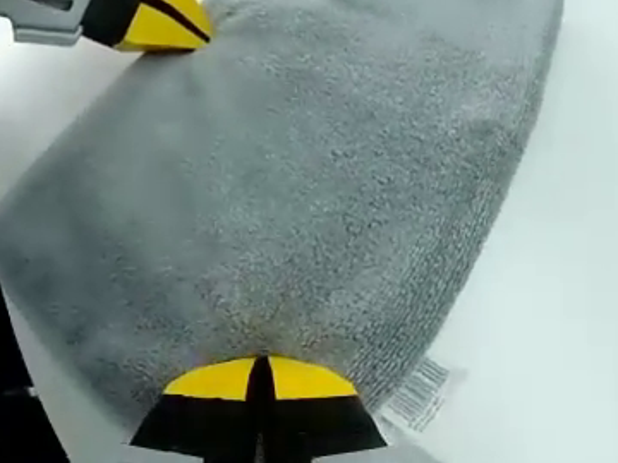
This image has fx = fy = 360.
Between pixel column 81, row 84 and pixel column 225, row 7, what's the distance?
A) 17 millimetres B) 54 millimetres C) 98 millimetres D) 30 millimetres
C) 98 millimetres
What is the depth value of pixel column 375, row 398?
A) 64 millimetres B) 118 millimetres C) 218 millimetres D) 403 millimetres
B) 118 millimetres
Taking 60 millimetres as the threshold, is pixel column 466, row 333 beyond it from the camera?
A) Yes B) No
A) Yes
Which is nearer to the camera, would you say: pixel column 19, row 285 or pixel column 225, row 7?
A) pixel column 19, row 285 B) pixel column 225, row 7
A) pixel column 19, row 285
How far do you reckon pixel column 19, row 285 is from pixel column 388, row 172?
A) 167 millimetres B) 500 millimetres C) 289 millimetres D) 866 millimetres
A) 167 millimetres
